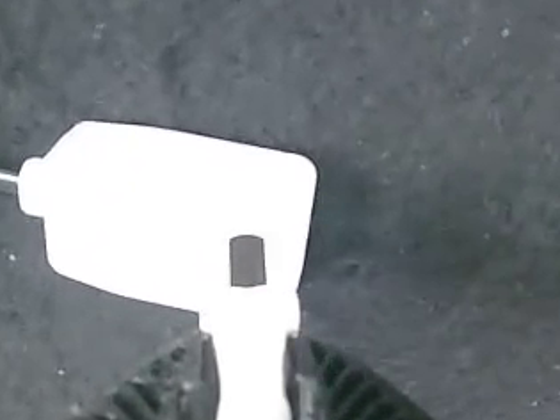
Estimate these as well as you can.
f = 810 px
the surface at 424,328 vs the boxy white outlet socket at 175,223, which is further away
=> the surface at 424,328
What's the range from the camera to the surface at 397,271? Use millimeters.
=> 171 mm
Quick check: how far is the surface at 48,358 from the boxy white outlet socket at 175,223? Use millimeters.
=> 66 mm
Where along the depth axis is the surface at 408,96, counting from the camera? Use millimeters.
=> 152 mm
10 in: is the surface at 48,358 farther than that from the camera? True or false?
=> false
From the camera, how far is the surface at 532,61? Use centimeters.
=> 15 cm
